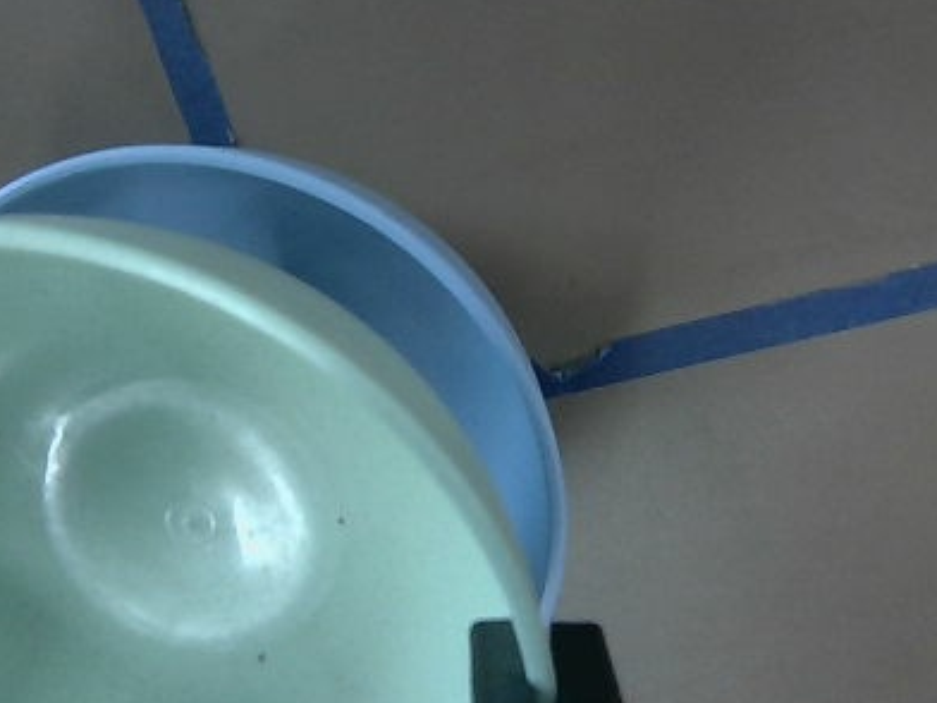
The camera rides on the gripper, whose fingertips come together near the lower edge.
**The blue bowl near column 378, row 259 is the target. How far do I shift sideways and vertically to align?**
left 2.7 centimetres / up 5.7 centimetres

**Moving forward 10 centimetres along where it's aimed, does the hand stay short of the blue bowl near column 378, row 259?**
no

